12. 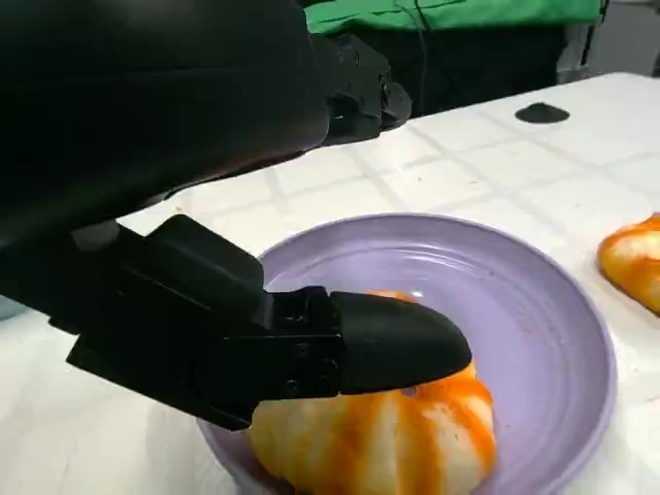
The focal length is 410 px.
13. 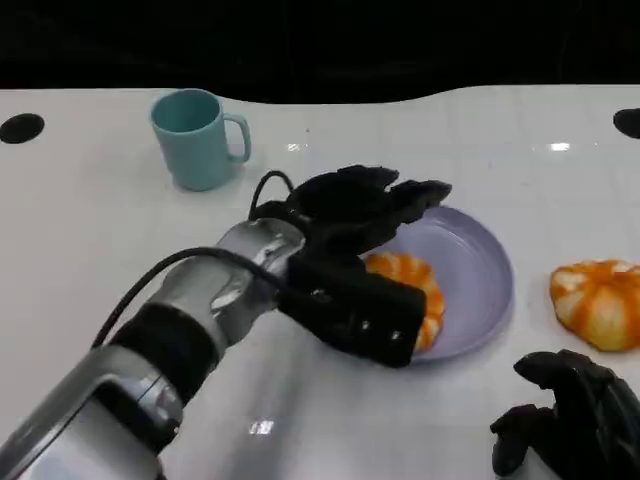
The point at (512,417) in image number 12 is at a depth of 0.178 metres.
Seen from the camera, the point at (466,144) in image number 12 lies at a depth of 0.434 metres.
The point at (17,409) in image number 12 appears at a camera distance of 0.230 metres.
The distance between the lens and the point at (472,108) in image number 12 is 0.522 metres.
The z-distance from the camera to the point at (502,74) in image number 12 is 0.675 metres.
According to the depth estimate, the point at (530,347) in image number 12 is 0.207 metres from the camera.
